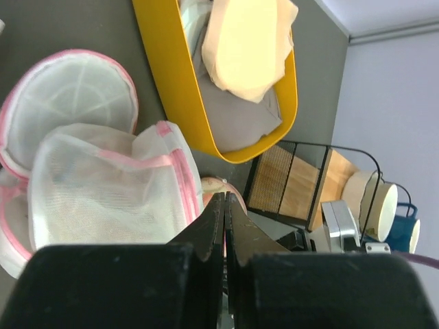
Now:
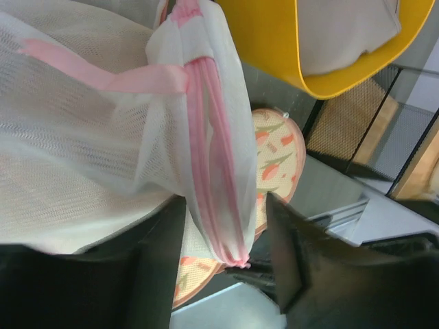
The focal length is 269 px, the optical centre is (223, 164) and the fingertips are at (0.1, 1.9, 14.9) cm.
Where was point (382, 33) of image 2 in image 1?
[271, 124]
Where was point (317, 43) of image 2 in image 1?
[228, 133]
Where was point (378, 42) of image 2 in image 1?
[270, 129]
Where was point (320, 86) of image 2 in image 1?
[235, 157]
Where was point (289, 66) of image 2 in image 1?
[211, 147]
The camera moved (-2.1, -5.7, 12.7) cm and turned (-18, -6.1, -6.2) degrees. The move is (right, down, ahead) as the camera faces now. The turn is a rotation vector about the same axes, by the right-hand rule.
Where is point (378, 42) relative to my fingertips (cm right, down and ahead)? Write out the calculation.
Same point in image 1: (270, 129)
Lens distortion: small
With the camera's turn undone = (270, 129) rotated by (18, 6.1, 6.2) degrees = (315, 42)
Parallax in x = 315 − 378 = -63 px
Pixels from centre = 315 − 223 = 92 px
Depth = (focal length × move right − pixels from centre × move ahead) ÷ parallax = (269 × (-2.1) − 92 × 12.7) ÷ (-63) = (-564.9 − 1168.4) ÷ (-63) = -1733.3 ÷ (-63) = 27.5 cm
Right of the camera ≈ 16.1 cm
Down from the camera ≈ -12.8 cm
Offset = (right, down, depth) − fingertips = (16.1, -12.8, 27.5) − (0.1, 1.9, 14.9) = (16.0, -14.7, 12.6) cm
Between the fingers? no
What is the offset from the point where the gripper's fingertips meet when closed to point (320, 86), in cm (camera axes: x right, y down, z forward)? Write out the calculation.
Same point in image 1: (235, 157)
Lens distortion: small
With the camera's turn undone = (235, 157) rotated by (18, 6.1, 6.2) degrees = (271, 71)
Parallax in x = 271 − 320 = -49 px
Pixels from centre = 271 − 223 = 48 px
Depth = (focal length × move right − pixels from centre × move ahead) ÷ parallax = (269 × (-2.1) − 48 × 12.7) ÷ (-49) = (-564.9 − 609.6) ÷ (-49) = -1174.5 ÷ (-49) = 24.0 cm
Right of the camera ≈ 8.8 cm
Down from the camera ≈ -7.1 cm
Offset = (right, down, depth) − fingertips = (8.8, -7.1, 24.0) − (0.1, 1.9, 14.9) = (8.7, -9.0, 9.1) cm
Between the fingers? no
